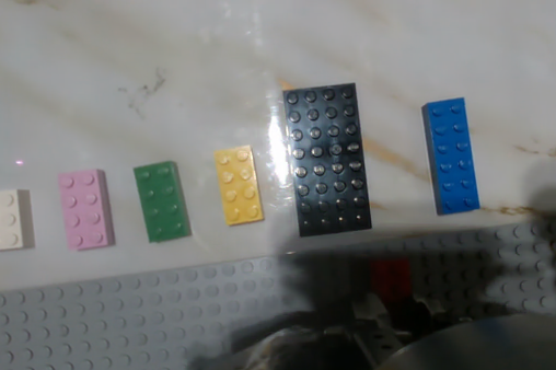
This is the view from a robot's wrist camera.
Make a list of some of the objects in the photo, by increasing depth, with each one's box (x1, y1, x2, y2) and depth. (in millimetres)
pink lego brick: [58, 170, 114, 251]; 204 mm
green lego brick: [134, 161, 190, 242]; 206 mm
yellow lego brick: [215, 146, 264, 226]; 209 mm
blue lego brick: [422, 99, 479, 215]; 212 mm
black lego brick: [283, 83, 372, 236]; 215 mm
red lego brick: [371, 258, 413, 304]; 216 mm

